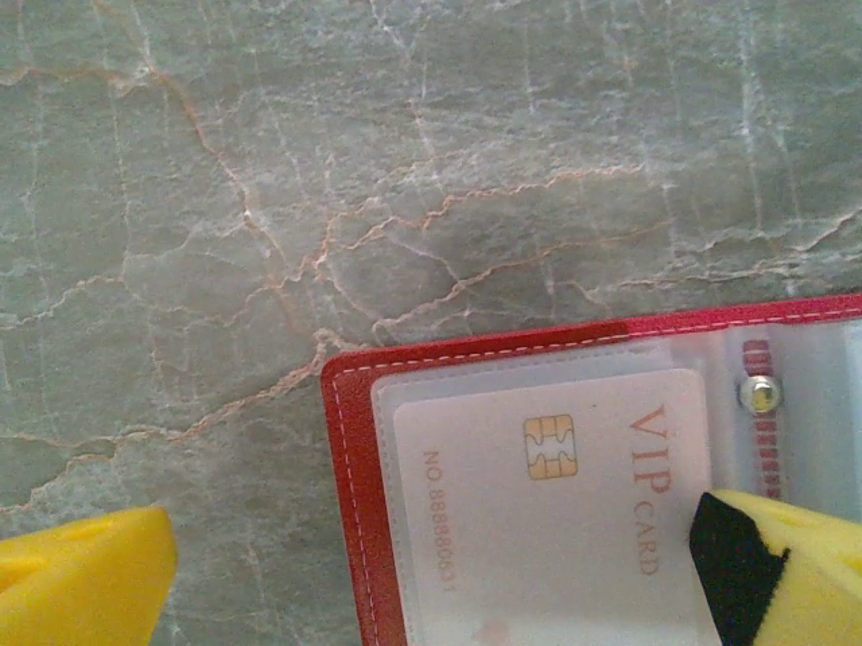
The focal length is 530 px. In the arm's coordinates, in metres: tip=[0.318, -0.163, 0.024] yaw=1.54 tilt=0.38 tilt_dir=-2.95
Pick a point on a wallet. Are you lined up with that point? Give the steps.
Wallet: pixel (525, 471)
Spot straight below the gripper: (437, 489)
Error right in the image ≈ 0.018 m
Error up in the image ≈ 0.005 m
Image right, in the arm's axes = (cos(yaw), sin(yaw)) = (cos(1.54), sin(1.54)) = (0.031, 1.000)
Image up, in the arm's axes = (-sin(yaw), cos(yaw)) = (-1.000, 0.031)
Move = error right * image right + error up * image up = 0.018 * (0.031, 1.000) + 0.005 * (-1.000, 0.031) = (-0.004, 0.018) m
New position = tip + move = (0.318, -0.163) + (-0.004, 0.018) = (0.314, -0.145) m
Length of the move = sqrt((-0.004)^2 + 0.018^2) = 0.018 m
Lined up (within 0.02 m)? 0.018 < 0.02, so yes
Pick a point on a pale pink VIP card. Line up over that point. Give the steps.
Pale pink VIP card: pixel (543, 501)
Spot straight below the gripper: (437, 489)
Error right in the image ≈ 0.021 m
Error up in the image ≈ -0.001 m
Image right, in the arm's axes = (cos(yaw), sin(yaw)) = (cos(1.54), sin(1.54)) = (0.031, 1.000)
Image up, in the arm's axes = (-sin(yaw), cos(yaw)) = (-1.000, 0.031)
Move = error right * image right + error up * image up = 0.021 * (0.031, 1.000) + (-0.001) * (-1.000, 0.031) = (0.002, 0.021) m
New position = tip + move = (0.318, -0.163) + (0.002, 0.021) = (0.320, -0.142) m
Length of the move = sqrt(0.002^2 + 0.021^2) = 0.021 m
Lined up before moving (within 0.02 m)? 0.021 >= 0.02, so no
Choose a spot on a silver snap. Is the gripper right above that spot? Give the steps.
Silver snap: pixel (761, 389)
Spot straight below the gripper: (437, 489)
Error right in the image ≈ 0.060 m
Error up in the image ≈ 0.021 m
Image right, in the arm's axes = (cos(yaw), sin(yaw)) = (cos(1.54), sin(1.54)) = (0.031, 1.000)
Image up, in the arm's axes = (-sin(yaw), cos(yaw)) = (-1.000, 0.031)
Move = error right * image right + error up * image up = 0.060 * (0.031, 1.000) + 0.021 * (-1.000, 0.031) = (-0.019, 0.061) m
New position = tip + move = (0.318, -0.163) + (-0.019, 0.061) = (0.299, -0.102) m
Length of the move = sqrt((-0.019)^2 + 0.061^2) = 0.064 m
Lined up (within 0.02 m)? 0.064 >= 0.02, so no
